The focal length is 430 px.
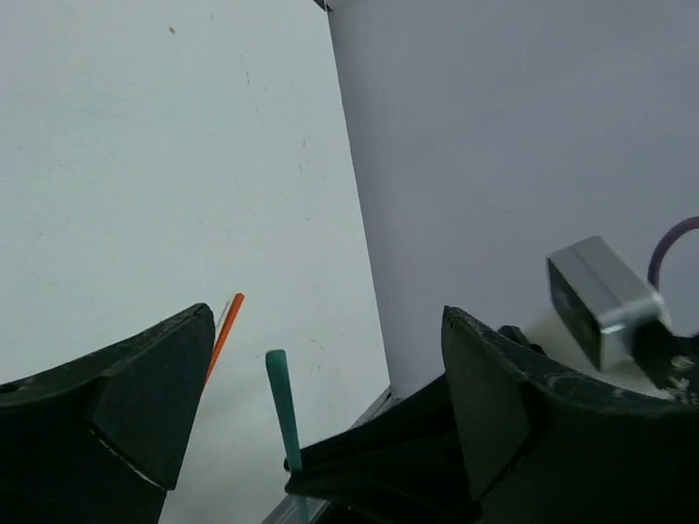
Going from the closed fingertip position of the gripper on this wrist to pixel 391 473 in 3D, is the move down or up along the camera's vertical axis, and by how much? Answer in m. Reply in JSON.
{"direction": "down", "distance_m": 0.077}

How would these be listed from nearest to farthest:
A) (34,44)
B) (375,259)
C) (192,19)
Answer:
1. (34,44)
2. (192,19)
3. (375,259)

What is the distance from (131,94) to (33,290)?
0.581ft

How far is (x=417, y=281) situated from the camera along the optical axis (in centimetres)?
78.4

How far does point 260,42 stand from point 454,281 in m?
0.49

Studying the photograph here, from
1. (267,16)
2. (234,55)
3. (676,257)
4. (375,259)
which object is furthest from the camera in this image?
(375,259)

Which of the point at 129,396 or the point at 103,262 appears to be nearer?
the point at 129,396

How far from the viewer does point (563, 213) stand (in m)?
0.68

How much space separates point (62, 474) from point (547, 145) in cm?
74.6

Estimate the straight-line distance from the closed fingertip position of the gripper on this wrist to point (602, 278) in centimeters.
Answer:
10.1

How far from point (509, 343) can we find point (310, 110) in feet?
1.93

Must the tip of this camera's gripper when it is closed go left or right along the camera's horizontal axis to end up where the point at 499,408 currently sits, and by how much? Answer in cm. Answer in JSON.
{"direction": "right", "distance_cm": 4.0}

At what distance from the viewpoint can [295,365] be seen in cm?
50.6

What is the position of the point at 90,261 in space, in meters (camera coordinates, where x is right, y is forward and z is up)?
(-0.175, 0.296, 0.003)

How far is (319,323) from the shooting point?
0.57 metres

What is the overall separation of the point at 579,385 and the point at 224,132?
17.09 inches

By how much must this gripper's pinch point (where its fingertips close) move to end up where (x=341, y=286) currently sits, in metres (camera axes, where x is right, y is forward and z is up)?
(0.005, 0.492, -0.014)

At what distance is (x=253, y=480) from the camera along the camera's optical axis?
1.363 feet

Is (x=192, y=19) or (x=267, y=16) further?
(x=267, y=16)

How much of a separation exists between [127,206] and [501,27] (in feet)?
2.14

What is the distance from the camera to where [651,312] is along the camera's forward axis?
5.77 inches

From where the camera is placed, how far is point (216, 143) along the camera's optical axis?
1.419ft

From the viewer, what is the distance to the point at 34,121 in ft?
0.90

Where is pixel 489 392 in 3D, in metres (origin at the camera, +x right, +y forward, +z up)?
(0.035, 0.100, -0.029)

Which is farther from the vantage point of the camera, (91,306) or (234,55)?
(234,55)

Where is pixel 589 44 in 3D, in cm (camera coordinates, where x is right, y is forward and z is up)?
(37.4, 64.0, 33.5)

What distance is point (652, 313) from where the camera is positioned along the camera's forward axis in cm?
14.7
